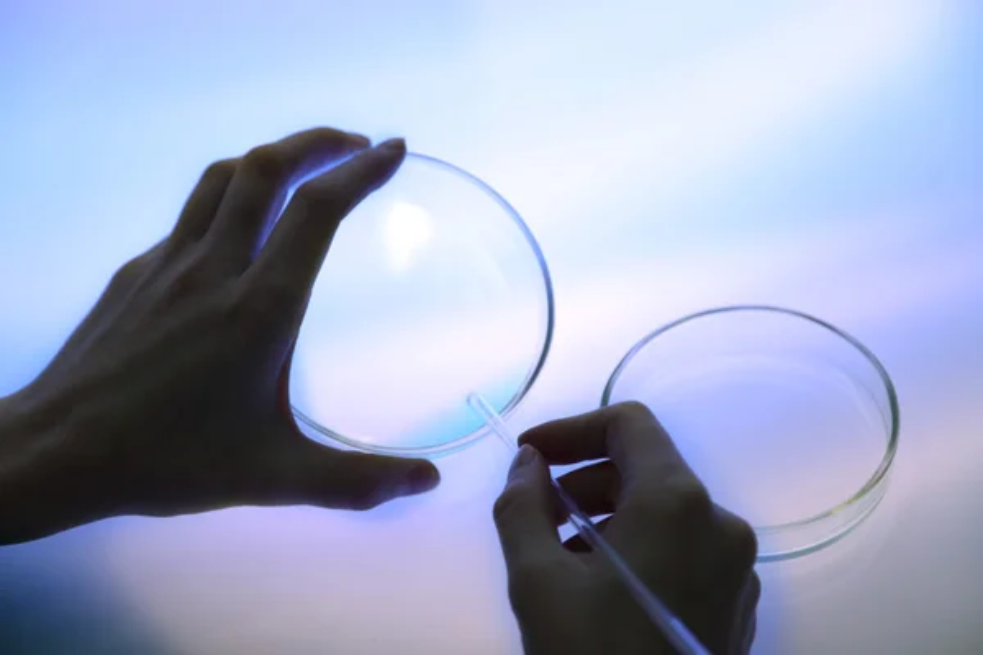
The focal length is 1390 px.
(1) Edge to edge, how wide is the small glass petri dish at <421, 316>? Answer in inches. Roughly is fine.
Solution: 4
(2) What would you say the width of the petri dish rim at <847, 501> is? Answer in inches. Roughly is fine.
Solution: 3
(3) how far away is the small glass petri dish at <421, 316> from the camera in this shot
Answer in inches. Roughly is fine.
Solution: 19
